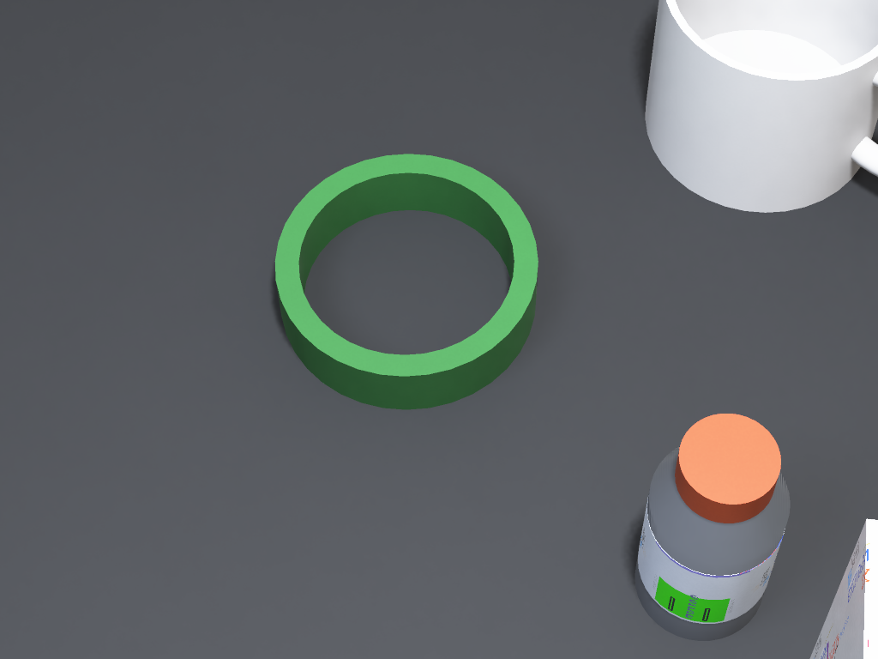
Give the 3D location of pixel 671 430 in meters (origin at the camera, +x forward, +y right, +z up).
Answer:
(0.685, 0.081, -0.035)

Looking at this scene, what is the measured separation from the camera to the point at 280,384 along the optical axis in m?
0.697

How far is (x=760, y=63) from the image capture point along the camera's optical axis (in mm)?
761

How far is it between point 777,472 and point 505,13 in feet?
0.899

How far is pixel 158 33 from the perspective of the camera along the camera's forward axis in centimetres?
77.8

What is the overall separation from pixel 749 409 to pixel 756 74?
0.117 m

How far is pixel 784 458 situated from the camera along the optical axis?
2.229ft

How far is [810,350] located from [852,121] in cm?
8.2

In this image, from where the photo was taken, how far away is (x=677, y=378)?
27.39 inches

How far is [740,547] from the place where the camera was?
0.589m

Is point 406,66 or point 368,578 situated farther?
point 406,66

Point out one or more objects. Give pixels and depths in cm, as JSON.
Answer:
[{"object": "bottle", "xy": [712, 529], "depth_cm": 58.5}]

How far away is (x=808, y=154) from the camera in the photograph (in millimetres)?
701

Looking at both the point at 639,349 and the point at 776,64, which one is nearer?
the point at 639,349

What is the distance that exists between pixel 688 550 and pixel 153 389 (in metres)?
0.209

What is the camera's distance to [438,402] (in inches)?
27.15

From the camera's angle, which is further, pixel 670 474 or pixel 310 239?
pixel 310 239

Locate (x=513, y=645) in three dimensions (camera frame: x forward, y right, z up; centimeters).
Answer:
(64.6, 2.4, -10.4)
